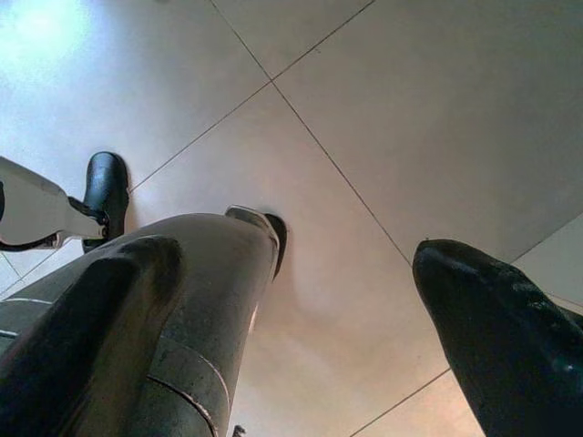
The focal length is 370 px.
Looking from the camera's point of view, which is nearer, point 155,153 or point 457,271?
point 457,271

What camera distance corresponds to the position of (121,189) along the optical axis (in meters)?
0.609

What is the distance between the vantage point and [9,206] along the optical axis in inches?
15.89

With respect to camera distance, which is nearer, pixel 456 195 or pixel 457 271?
pixel 457 271

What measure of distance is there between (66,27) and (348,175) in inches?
20.72

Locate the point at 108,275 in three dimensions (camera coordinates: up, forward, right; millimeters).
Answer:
(-12, 72, -36)

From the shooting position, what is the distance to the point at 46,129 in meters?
0.638

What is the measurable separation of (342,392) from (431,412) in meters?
0.147

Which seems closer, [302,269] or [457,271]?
[457,271]

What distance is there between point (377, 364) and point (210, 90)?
0.527 meters

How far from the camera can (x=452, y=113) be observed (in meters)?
0.572

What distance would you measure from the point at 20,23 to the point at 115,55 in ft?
0.572

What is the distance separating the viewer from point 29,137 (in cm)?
64.6

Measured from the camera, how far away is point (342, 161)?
23.45 inches

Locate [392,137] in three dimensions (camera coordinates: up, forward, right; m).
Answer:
(0.122, 0.587, 0.160)

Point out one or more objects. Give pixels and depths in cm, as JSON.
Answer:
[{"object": "tiled floor", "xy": [383, 108], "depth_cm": 58.1}]

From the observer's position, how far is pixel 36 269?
673mm

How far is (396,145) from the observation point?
58.8 cm
